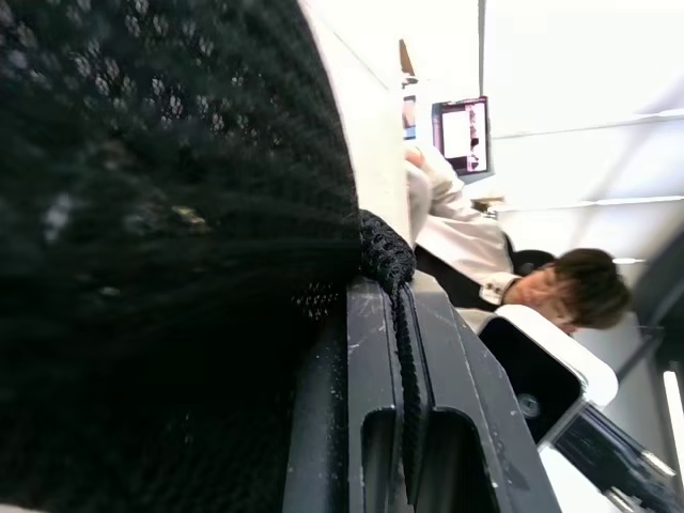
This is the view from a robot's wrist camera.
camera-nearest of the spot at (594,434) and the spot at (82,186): The spot at (82,186).
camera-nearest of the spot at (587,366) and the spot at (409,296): The spot at (409,296).
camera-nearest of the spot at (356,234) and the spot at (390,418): The spot at (390,418).
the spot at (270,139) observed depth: 7.0cm.
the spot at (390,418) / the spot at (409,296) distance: 2.4cm.
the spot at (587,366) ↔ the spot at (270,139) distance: 12.9cm.
